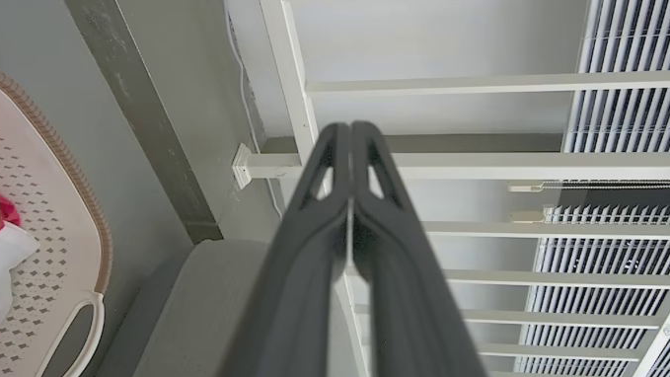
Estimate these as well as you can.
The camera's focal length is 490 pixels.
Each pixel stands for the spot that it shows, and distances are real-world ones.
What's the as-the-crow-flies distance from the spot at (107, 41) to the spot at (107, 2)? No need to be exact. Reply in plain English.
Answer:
About 7 cm.
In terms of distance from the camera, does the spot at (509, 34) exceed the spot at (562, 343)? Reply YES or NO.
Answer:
NO
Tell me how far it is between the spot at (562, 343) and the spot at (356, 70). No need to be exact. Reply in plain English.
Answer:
Straight line: 100 cm.
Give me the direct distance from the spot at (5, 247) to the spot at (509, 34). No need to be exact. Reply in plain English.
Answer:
Straight line: 93 cm.
